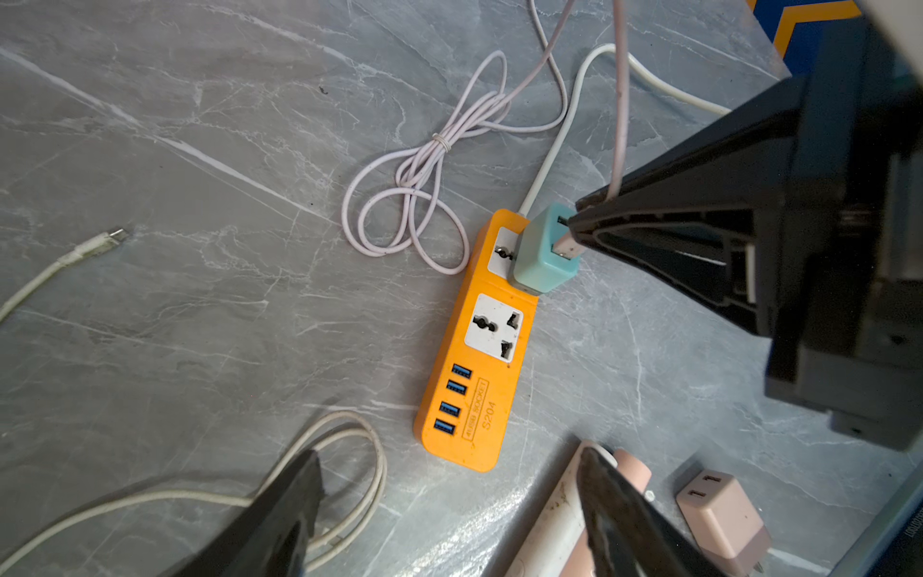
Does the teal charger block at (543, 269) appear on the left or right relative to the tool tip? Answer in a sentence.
To grasp the teal charger block at (543, 269), the jaws have to slide right.

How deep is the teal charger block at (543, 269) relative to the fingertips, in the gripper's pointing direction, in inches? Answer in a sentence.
The remaining forward travel before the fingers are even with the teal charger block at (543, 269) is 4.3 inches.

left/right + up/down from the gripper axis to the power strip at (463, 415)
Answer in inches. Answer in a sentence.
The alignment correction needed for the power strip at (463, 415) in the gripper's frame is 0.3 inches to the right and 2.5 inches down.

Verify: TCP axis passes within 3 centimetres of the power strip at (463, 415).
No

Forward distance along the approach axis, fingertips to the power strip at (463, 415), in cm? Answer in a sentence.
The forward distance from the fingertips along the gripper's axis to the power strip at (463, 415) is 7.6 centimetres.

